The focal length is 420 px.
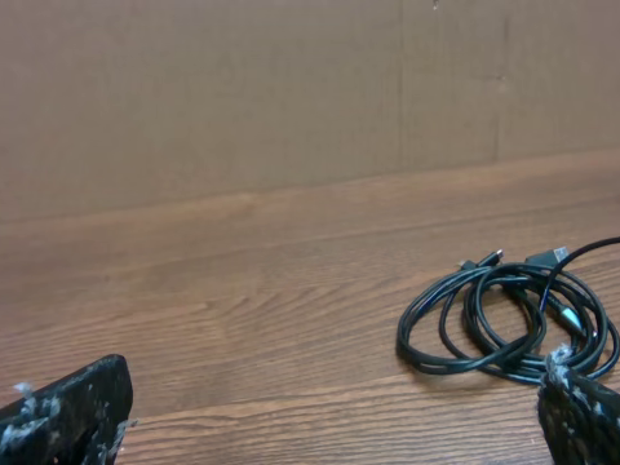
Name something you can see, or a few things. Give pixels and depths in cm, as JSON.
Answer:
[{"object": "brown cardboard wall", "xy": [315, 91], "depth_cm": 57.0}]

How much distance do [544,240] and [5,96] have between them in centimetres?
67.3

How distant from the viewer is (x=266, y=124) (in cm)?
58.8

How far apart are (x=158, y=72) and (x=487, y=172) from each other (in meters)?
0.47

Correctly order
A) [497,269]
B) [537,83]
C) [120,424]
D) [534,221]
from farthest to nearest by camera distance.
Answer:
[537,83] > [534,221] > [497,269] > [120,424]

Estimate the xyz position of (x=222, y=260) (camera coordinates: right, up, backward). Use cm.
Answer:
(-9.5, -3.1, -47.2)

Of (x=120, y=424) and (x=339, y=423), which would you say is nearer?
(x=120, y=424)

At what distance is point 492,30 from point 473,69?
0.05 metres

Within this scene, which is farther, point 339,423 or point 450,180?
point 450,180

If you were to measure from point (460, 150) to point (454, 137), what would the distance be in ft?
0.08

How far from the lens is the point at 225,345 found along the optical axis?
354mm

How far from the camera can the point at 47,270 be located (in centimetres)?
50.3

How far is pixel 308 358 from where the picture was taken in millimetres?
329

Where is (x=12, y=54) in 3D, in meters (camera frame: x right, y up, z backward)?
(-0.364, 0.218, -0.539)

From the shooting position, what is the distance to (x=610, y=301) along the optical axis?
333 mm

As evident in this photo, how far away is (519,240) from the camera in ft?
1.40

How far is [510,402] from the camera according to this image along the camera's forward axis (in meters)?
0.27

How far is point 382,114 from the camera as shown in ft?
1.93
